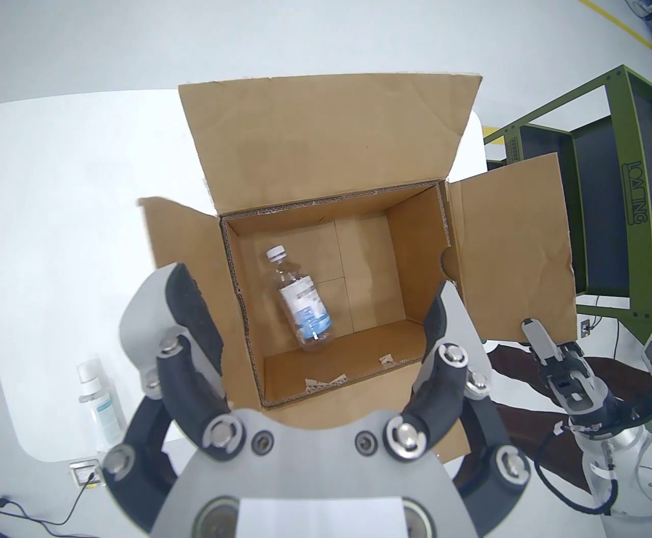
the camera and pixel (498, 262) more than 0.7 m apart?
no
